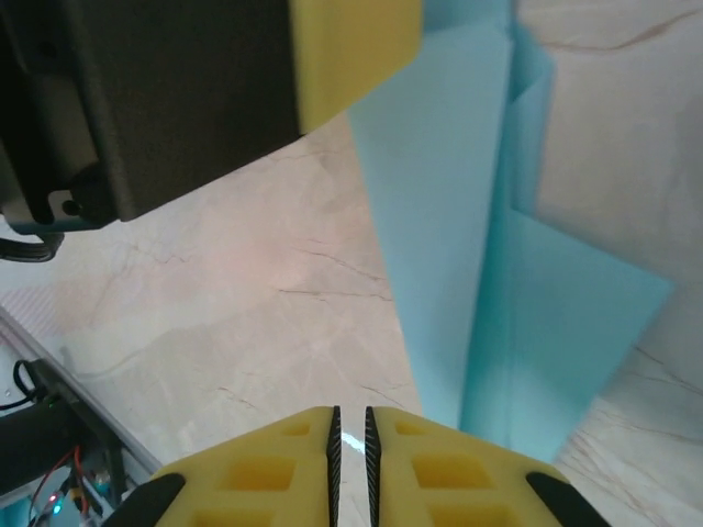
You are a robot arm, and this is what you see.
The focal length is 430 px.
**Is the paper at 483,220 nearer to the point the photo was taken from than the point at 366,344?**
Yes

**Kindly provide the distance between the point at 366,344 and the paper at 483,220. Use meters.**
Straight line: 0.059m.

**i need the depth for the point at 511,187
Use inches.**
It's 4.1in away.

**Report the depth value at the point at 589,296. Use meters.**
It's 0.098m away.

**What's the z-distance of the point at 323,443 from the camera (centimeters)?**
Depth: 7.2cm.

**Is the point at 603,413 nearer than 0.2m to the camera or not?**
Yes

